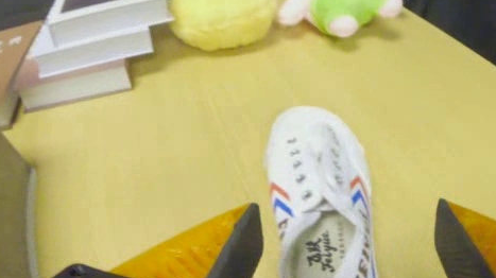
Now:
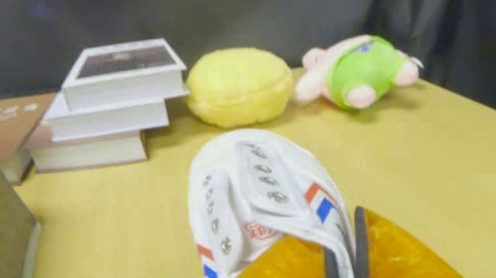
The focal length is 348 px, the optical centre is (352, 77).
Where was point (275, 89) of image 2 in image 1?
[259, 15]
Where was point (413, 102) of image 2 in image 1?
[394, 32]
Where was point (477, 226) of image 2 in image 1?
[441, 169]
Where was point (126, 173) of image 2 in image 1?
[113, 104]
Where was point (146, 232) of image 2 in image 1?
[134, 166]
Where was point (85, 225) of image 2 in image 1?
[76, 163]
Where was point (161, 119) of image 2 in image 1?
[146, 46]
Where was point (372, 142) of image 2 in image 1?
[351, 73]
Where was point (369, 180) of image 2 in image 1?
[344, 114]
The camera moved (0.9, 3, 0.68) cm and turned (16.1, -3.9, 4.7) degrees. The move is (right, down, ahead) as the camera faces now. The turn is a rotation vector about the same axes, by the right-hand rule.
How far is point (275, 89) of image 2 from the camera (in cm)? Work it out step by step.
In image 1: (259, 15)
Lens distortion: too large to triangulate
Depth by eye: about 53.3 cm
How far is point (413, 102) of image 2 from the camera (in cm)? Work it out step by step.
In image 1: (394, 32)
Lens distortion: too large to triangulate
Depth by eye: about 60.0 cm
